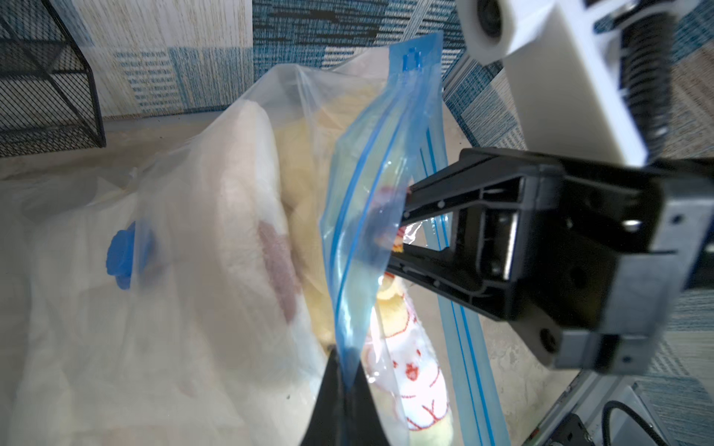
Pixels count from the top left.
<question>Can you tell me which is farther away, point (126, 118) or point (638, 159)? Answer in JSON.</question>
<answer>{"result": "point (126, 118)"}</answer>
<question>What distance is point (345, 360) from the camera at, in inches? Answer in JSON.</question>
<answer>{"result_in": 3.2}</answer>
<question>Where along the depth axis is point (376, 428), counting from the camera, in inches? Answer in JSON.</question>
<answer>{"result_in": 2.4}</answer>
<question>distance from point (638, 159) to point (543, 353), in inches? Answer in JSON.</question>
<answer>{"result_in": 2.7}</answer>
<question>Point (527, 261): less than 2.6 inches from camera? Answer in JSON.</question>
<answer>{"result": false}</answer>
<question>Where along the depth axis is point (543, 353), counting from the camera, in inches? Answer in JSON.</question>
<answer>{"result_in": 3.7}</answer>
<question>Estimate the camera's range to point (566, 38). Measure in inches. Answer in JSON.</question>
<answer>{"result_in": 3.2}</answer>
